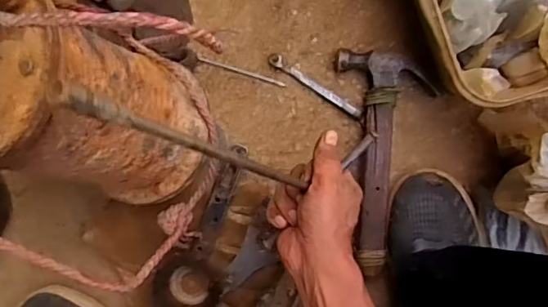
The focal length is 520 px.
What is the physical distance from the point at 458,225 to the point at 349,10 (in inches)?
10.46

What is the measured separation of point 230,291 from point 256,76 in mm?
254

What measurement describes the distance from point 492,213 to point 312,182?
235 mm

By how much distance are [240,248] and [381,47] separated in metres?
0.28

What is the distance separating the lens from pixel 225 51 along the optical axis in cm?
59.5

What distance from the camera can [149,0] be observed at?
22.03 inches

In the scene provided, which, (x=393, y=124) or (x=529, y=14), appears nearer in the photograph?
(x=529, y=14)

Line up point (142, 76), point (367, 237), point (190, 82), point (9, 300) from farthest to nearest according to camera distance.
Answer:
point (9, 300) → point (367, 237) → point (190, 82) → point (142, 76)

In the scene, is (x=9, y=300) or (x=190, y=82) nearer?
(x=190, y=82)

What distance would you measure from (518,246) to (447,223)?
3.67 inches

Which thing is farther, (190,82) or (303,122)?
(303,122)

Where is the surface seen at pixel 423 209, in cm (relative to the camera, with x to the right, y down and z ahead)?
(16.1, 6.0, 56.0)

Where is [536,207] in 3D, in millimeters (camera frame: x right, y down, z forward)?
(235, 49, 463)

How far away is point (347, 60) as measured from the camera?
0.56 metres

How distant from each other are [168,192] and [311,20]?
24.8 cm

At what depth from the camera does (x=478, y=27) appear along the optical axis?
490 millimetres

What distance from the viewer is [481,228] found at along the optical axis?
1.913 ft

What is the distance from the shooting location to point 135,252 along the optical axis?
0.61m

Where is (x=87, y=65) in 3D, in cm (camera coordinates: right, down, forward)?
(-13.9, -6.6, 38.9)

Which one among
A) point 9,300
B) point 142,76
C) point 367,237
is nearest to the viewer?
point 142,76

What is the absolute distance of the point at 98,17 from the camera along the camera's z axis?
0.858 feet

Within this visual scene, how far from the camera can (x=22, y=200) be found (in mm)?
636

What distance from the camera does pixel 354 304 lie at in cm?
42.4
